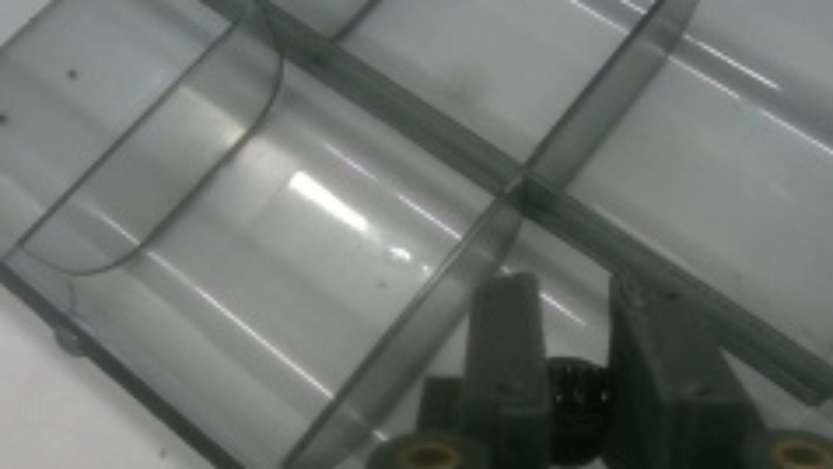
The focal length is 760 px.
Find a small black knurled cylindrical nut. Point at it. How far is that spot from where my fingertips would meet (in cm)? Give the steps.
Where the fingertips would meet: pixel (566, 327), depth: about 11.2 cm
Small black knurled cylindrical nut: pixel (575, 379), depth: about 9.5 cm
Ahead = object depth - fingertip depth = 9.5 - 11.2 = -1.7 cm
Right of the fingertips: about 0.0 cm
Down from the fingertips: about 0.5 cm
Straight-line distance = sqrt(ahead^2 + right^2 + down^2) = sqrt((-1.7)^2 + 0.0^2 + 0.5^2) = 1.8 cm
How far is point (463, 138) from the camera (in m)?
0.13
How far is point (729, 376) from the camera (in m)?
0.07
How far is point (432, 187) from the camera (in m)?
0.15
